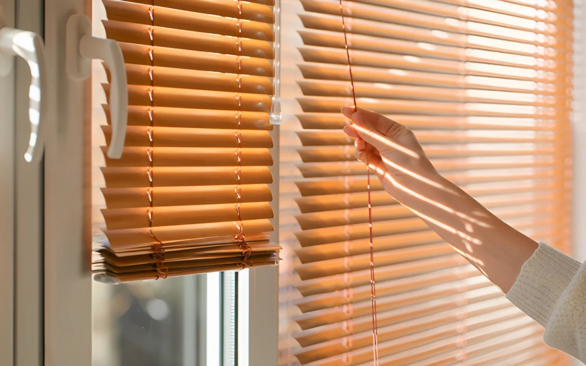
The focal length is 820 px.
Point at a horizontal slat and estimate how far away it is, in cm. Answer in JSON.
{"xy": [430, 107], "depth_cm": 119.6}
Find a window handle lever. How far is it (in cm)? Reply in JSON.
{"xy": [83, 71], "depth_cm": 85.3}
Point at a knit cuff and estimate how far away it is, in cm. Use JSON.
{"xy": [543, 282], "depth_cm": 89.9}
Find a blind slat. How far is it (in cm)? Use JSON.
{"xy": [184, 195], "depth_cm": 91.4}
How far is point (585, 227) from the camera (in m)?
1.460
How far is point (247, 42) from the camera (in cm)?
96.1
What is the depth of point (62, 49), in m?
0.852
